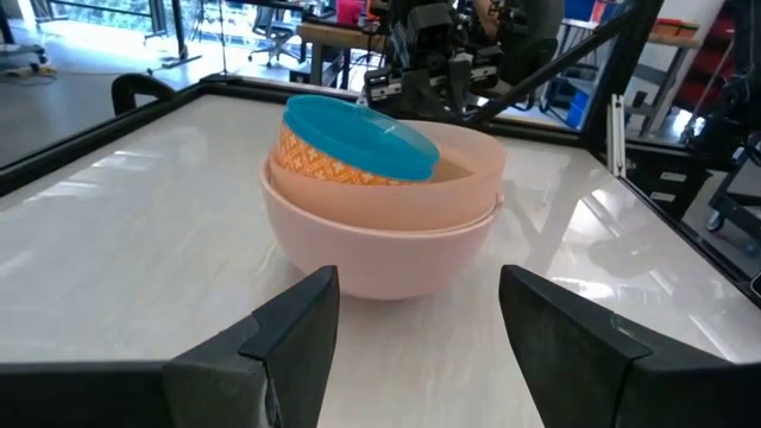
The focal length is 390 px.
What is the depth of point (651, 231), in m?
0.480
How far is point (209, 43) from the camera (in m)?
3.970
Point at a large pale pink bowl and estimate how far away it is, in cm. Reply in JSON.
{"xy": [381, 243], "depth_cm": 22.7}
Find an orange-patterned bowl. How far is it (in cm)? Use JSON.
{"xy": [321, 165], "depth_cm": 23.9}
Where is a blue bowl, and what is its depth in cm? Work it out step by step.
Pixel: (356, 134)
Endpoints: (284, 108), (434, 168)
Apparent size = sqrt((434 - 284)^2 + (168 - 108)^2) = 162 px
True size: about 11.0 cm
Distance = focal length * true size / apparent size = 390 * 11.0 / 162 = 26.5 cm
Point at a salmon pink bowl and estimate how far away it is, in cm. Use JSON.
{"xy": [469, 161], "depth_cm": 32.2}
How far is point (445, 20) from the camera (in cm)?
45.8
